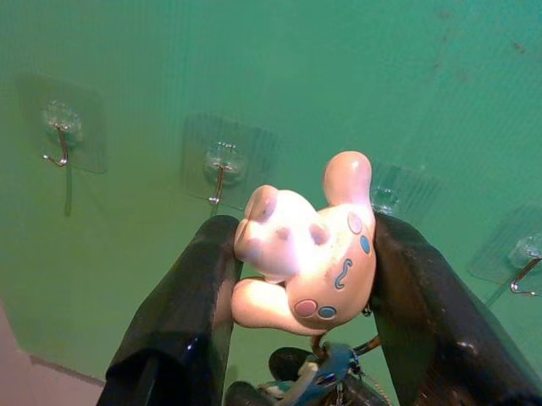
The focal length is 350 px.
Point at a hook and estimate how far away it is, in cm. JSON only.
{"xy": [63, 161], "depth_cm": 22.9}
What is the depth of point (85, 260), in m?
0.28
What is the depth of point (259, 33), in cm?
16.8
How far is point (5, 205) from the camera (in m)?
0.26
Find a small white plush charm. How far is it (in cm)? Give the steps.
Position in the image: (313, 255)
Edges: (235, 243), (372, 243)
Apparent size = 372 - 235 = 137 px
True size ≈ 3.4 cm
Distance = focal length * true size / apparent size = 350 * 3.4 / 137 = 8.7 cm
